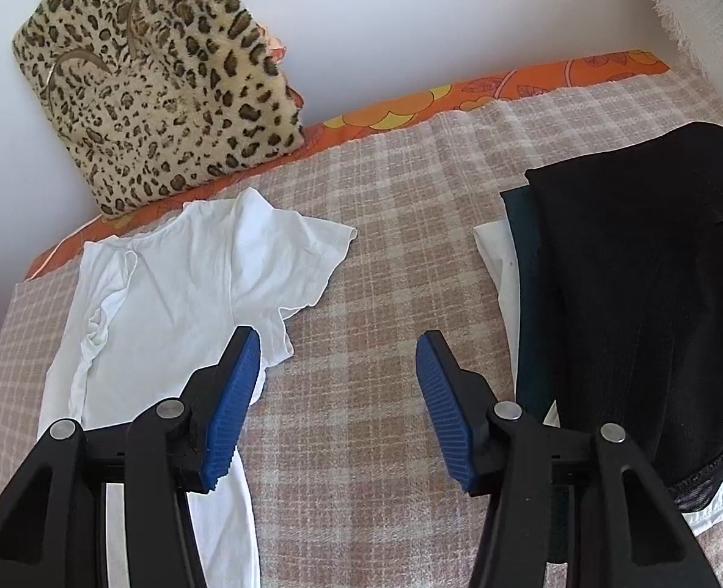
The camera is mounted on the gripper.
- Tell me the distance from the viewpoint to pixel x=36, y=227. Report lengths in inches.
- 24.6 inches
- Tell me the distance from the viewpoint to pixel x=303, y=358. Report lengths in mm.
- 268 millimetres
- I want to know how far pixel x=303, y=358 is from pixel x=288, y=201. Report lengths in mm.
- 166 millimetres
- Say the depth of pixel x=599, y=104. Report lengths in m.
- 0.291 metres
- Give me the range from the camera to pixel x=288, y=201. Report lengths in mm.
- 357 millimetres
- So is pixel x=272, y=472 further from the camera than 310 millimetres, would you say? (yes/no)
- no
